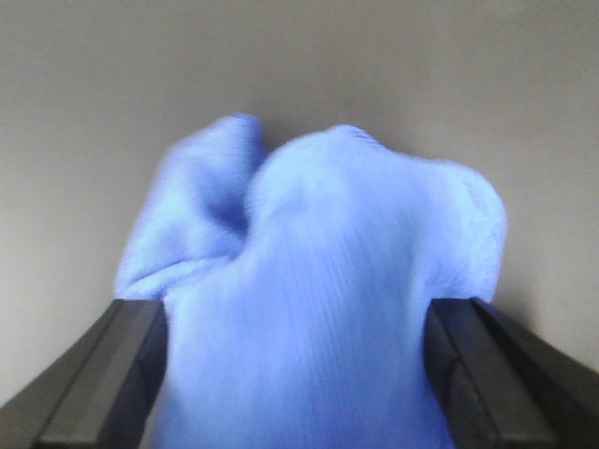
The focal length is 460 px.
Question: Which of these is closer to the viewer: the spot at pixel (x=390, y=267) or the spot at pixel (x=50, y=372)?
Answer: The spot at pixel (x=50, y=372)

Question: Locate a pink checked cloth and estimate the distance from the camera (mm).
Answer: I can't see the pink checked cloth here.

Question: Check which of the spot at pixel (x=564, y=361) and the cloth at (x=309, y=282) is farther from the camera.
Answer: The cloth at (x=309, y=282)

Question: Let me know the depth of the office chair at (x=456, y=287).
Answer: I don't see any office chair in this image.

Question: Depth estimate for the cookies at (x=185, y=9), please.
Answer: I can't see the cookies here.

